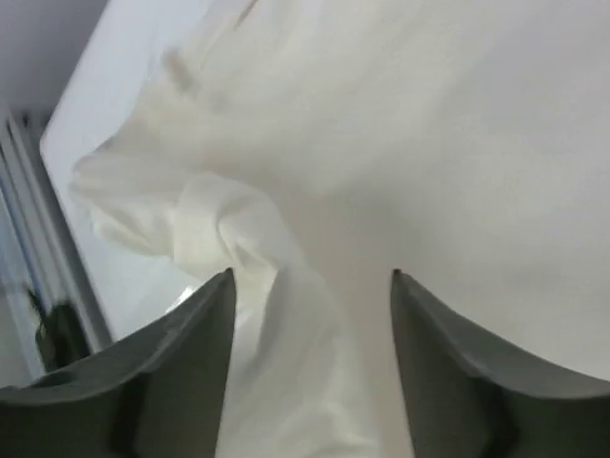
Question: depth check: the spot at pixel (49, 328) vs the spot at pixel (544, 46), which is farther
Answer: The spot at pixel (49, 328).

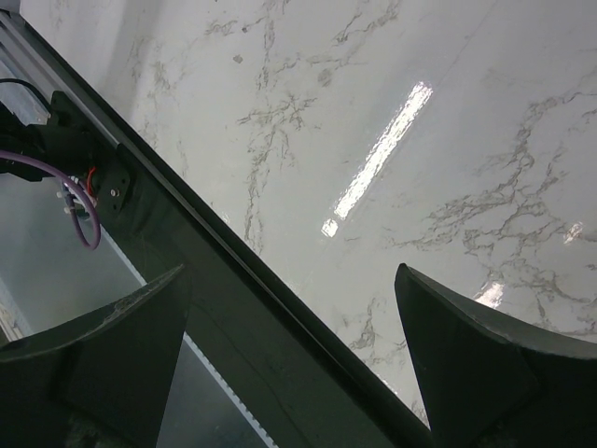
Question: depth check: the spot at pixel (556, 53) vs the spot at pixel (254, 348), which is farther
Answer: The spot at pixel (254, 348).

